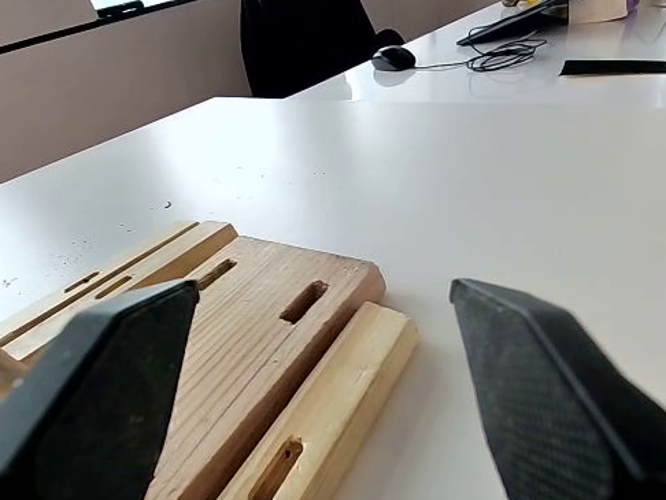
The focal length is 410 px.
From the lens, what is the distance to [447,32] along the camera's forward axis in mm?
1025

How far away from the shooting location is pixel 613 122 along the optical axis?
0.425 metres

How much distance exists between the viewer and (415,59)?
0.864 meters

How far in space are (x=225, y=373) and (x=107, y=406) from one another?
159mm

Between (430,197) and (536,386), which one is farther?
(430,197)

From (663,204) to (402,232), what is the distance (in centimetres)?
18.5

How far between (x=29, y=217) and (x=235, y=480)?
1.882 feet

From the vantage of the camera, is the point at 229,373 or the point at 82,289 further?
the point at 82,289

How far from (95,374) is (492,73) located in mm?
725

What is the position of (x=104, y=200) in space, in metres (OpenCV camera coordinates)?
(-0.309, -0.066, 0.572)

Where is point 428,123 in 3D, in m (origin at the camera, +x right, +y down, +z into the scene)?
(0.122, -0.161, 0.538)

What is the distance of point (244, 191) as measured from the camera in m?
0.493

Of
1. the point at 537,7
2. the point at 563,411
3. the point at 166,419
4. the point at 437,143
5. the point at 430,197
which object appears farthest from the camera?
the point at 537,7

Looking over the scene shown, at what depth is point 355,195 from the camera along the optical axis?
0.417 m

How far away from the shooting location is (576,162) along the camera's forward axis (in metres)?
0.375

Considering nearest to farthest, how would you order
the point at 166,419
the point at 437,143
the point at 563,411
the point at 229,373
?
the point at 563,411 < the point at 166,419 < the point at 229,373 < the point at 437,143

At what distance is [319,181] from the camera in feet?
1.530

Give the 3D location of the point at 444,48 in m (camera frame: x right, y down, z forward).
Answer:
(0.234, -0.421, 0.890)

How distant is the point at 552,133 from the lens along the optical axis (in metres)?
0.434

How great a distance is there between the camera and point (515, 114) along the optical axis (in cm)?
49.8

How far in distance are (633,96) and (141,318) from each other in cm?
56.6

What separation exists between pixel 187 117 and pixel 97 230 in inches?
18.24

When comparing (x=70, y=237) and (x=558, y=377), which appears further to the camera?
(x=70, y=237)
